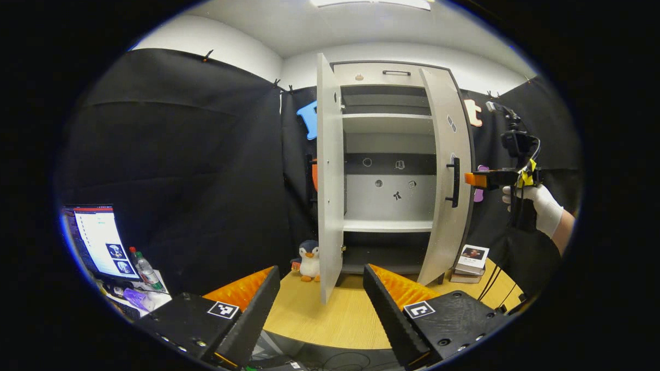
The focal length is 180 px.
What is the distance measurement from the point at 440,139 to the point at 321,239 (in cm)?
44.8

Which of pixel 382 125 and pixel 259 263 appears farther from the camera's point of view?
pixel 259 263

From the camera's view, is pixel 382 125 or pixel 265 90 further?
pixel 265 90

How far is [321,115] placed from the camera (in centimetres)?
35.1

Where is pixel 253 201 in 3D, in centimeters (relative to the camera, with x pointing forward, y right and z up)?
(97.4, -45.9, -10.7)

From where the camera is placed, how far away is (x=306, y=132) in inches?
47.81

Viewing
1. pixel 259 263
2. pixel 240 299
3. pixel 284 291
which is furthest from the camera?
pixel 259 263

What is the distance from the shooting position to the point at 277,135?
3.767ft

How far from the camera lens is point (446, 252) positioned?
18.38 inches

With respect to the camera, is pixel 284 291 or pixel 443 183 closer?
pixel 443 183

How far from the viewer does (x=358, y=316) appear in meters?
0.435

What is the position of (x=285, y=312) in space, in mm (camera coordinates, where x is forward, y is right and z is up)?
(458, -155, -523)

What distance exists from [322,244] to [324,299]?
0.693ft

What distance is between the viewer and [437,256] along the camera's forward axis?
0.445 m

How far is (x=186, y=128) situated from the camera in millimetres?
568

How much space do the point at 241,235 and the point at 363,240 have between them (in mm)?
686

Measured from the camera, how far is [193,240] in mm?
621

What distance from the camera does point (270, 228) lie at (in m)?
1.090

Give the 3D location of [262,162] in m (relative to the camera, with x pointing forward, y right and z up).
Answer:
(1.040, -0.424, 0.172)

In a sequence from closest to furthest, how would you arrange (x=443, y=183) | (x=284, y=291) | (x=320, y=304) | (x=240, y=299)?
1. (x=240, y=299)
2. (x=443, y=183)
3. (x=320, y=304)
4. (x=284, y=291)

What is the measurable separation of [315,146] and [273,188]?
44.0cm

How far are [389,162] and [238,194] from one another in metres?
0.828

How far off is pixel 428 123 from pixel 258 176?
3.170ft
